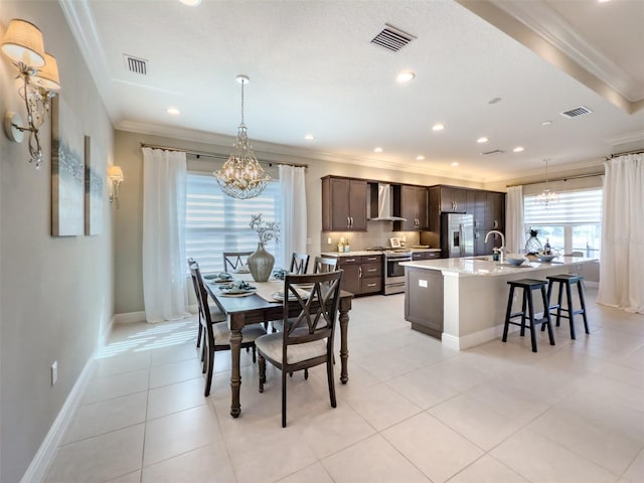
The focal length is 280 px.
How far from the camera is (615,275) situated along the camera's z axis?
4770mm

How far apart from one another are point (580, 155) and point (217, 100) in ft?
23.1

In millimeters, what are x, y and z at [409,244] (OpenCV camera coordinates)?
(2169, 63, 7020)

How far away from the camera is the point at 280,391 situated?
2312mm

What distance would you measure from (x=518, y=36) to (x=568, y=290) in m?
2.93

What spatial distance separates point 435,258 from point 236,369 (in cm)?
566

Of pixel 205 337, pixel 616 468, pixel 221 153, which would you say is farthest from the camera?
pixel 221 153

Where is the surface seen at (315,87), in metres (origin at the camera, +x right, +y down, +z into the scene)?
(-0.07, -1.69, 3.08)

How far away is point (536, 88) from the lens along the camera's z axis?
3029mm

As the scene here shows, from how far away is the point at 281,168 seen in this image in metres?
5.11

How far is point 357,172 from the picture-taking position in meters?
6.17

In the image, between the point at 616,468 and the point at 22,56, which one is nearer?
the point at 22,56

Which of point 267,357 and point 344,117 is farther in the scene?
point 344,117

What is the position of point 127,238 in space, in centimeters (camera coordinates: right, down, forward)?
(-281, -4, 406)

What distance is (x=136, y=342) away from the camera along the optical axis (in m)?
3.35

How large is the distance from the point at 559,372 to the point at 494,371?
0.58 metres

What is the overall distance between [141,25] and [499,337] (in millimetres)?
4765

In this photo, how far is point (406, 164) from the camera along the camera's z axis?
6660 mm

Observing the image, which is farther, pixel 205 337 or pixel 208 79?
pixel 208 79

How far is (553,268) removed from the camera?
12.9 feet

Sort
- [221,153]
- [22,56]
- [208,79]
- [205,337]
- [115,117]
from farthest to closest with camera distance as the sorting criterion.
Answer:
[221,153] > [115,117] > [208,79] > [205,337] > [22,56]

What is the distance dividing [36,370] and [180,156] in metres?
3.46

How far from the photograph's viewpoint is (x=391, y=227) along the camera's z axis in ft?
21.9
